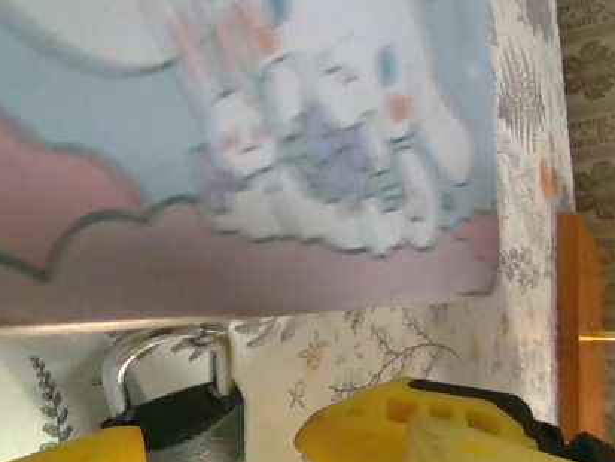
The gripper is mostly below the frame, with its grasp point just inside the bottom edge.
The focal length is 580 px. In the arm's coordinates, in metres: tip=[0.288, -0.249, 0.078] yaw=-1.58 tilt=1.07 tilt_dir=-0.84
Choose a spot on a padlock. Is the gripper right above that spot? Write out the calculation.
Padlock: pixel (194, 425)
Spot straight below the gripper: (53, 423)
Offset right in the picture ≈ 0.015 m
Offset up in the picture ≈ 0.000 m
Picture right, in the arm's axes = (cos(yaw), sin(yaw)) = (cos(-1.58), sin(-1.58)) = (-0.009, -1.000)
Picture up, in the arm's axes = (-sin(yaw), cos(yaw)) = (1.000, -0.009)
Move = offset right * picture right + offset up * picture up = 0.015 * (-0.009, -1.000) + 0.000 * (1.000, -0.009) = (0.000, -0.015) m
Goal = tip + move = (0.288, -0.249) + (0.000, -0.015) = (0.288, -0.264) m
Distance to move = sqrt(0.000^2 + (-0.015)^2) = 0.015 m
Lined up (within 0.02 m)? 0.015 < 0.02, so yes
